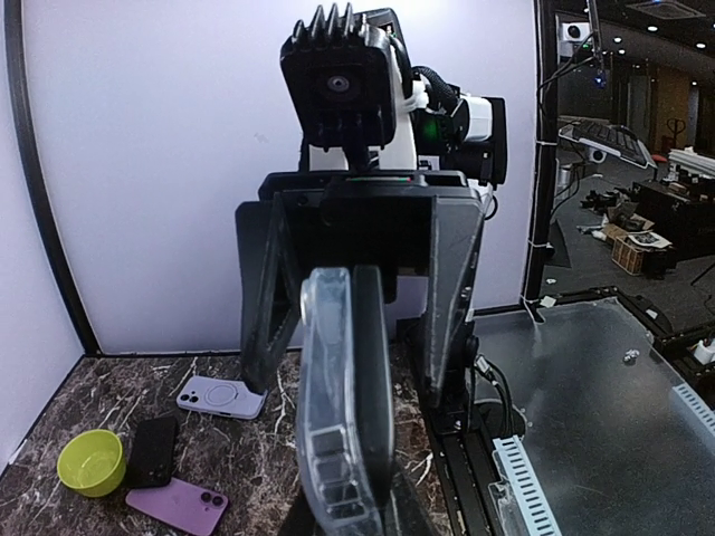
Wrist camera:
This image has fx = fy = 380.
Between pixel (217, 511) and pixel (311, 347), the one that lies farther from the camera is pixel (217, 511).
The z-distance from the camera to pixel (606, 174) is 3.934 metres.
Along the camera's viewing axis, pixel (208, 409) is 0.567 metres out.
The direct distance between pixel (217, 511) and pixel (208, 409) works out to 0.196 metres.
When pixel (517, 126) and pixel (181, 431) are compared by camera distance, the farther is pixel (517, 126).
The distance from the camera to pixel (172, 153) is 0.620 metres.
